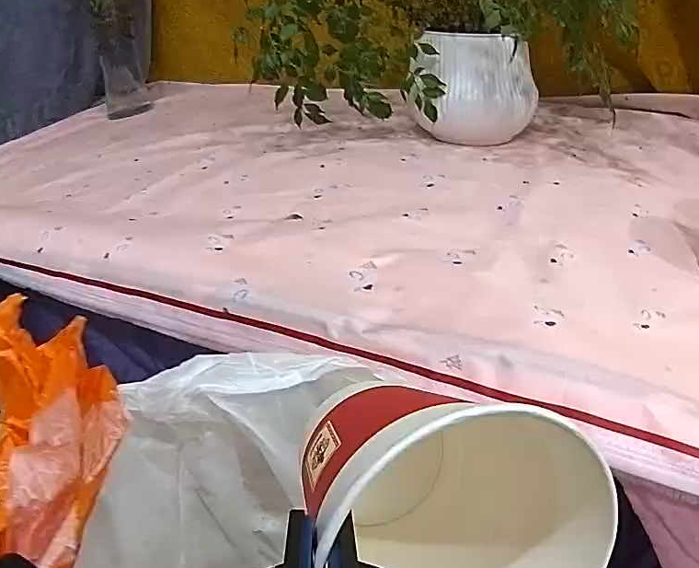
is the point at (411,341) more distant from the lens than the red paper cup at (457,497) Yes.
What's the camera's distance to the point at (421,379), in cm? I'd say 30.3 centimeters.
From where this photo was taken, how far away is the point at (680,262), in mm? Maybe 400 millimeters.
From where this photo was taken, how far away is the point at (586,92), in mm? About 785 millimeters.
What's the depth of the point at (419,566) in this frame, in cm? 15.4 centimeters from the camera.
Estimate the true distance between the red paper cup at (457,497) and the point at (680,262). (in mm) That's roughly 341 millimeters.
